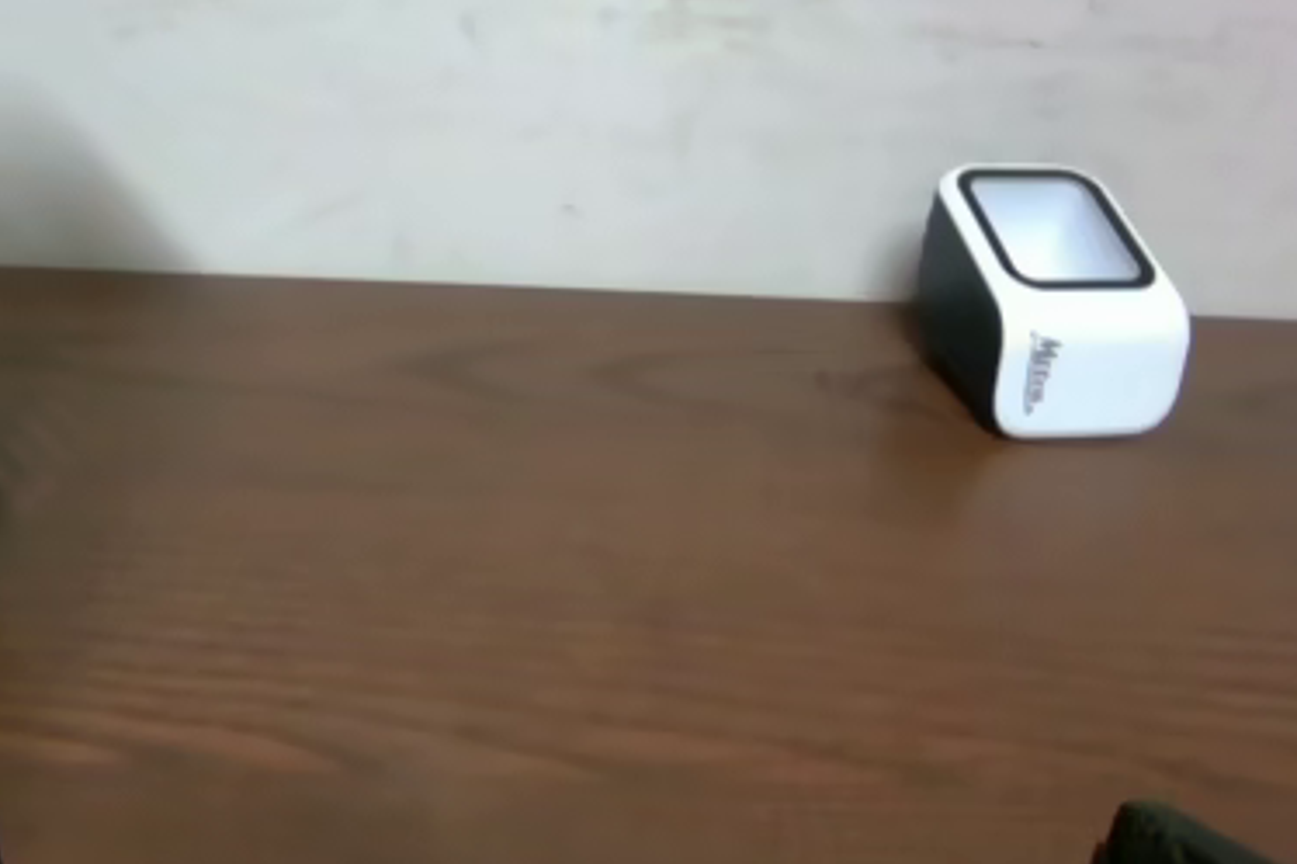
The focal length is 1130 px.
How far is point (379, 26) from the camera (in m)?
0.539
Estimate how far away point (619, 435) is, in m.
0.481
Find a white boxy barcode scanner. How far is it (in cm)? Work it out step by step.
Location: (1052, 310)
Opposite edges: (920, 301), (1180, 301)
Span in pixels = 1180 - 920 = 260 px
Real span: about 11.1 cm
Distance = focal length * real span / span in pixels = 1130 * 11.1 / 260 = 48.2 cm
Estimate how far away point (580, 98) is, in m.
0.552
